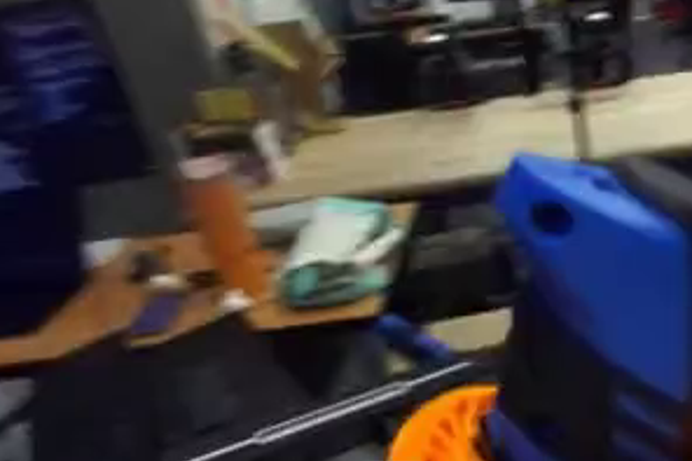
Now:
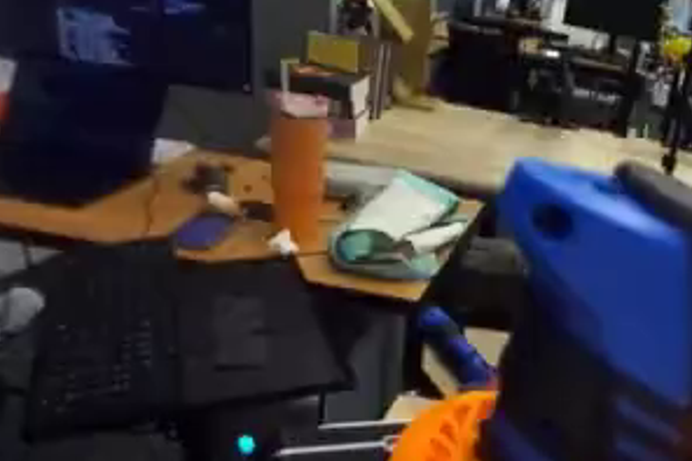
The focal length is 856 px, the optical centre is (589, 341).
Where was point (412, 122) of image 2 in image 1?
[328, 147]
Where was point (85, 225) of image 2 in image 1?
[45, 346]
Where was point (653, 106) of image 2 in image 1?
[559, 54]
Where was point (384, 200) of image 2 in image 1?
[315, 230]
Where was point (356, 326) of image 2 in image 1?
[332, 355]
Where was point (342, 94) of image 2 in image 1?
[247, 143]
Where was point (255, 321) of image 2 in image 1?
[221, 382]
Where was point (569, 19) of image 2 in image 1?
out of view
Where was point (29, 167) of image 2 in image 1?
out of view
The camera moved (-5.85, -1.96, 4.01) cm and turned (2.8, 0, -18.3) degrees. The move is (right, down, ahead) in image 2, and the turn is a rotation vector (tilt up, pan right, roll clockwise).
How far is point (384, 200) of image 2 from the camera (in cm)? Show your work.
Match in image 1: (315, 230)
Lens distortion: small
Corrected for the turn = (315, 230) rotated by (-2.8, 0, 18.3) degrees = (359, 192)
Parallax in x = 359 - 384 = -25 px
Pixels from centre = 359 - 589 = -230 px
Depth = (focal length * move right - pixels from centre * move ahead) / parallax = (856 * (-5.85) - (-230) * 4.01) / (-25) = (-5007.6 - (-922.3)) / (-25) = -4085.3 / (-25) = 163.4 cm
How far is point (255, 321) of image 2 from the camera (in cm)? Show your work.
Match in image 1: (221, 382)
Lens distortion: small
Corrected for the turn = (221, 382) rotated by (-2.8, 0, 18.3) degrees = (220, 305)
Parallax in x = 220 - 255 = -35 px
Pixels from centre = 220 - 589 = -369 px
Depth = (focal length * move right - pixels from centre * move ahead) / parallax = (856 * (-5.85) - (-369) * 4.01) / (-35) = (-5007.6 - (-1479.69)) / (-35) = -3527.91 / (-35) = 100.8 cm
